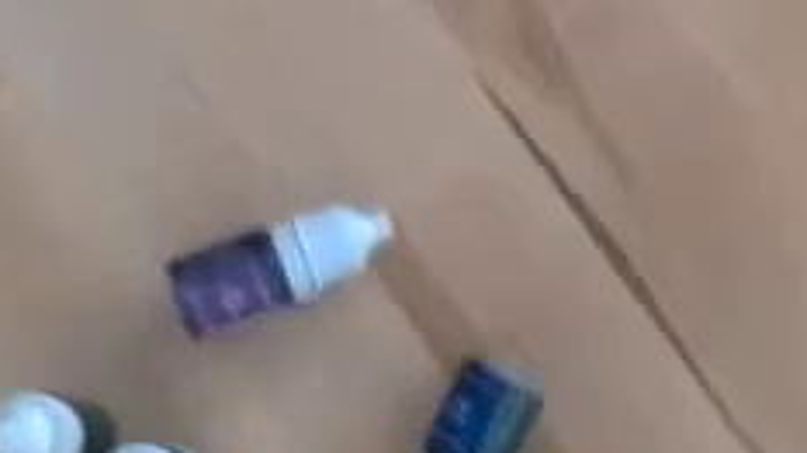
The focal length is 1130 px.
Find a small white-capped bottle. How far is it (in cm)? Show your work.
Position in the image: (278, 264)
Edge pixels: (178, 300), (392, 229)
Span in the image = √((392 − 178)² + (300 − 229)²) = 225 px
Physical span ≈ 4.8 cm
Distance = focal length × physical span ÷ span in the image = 1130 × 4.8 ÷ 225 = 24.1 cm
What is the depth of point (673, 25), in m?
0.249
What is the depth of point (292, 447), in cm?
25.2
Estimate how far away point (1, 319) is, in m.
0.259
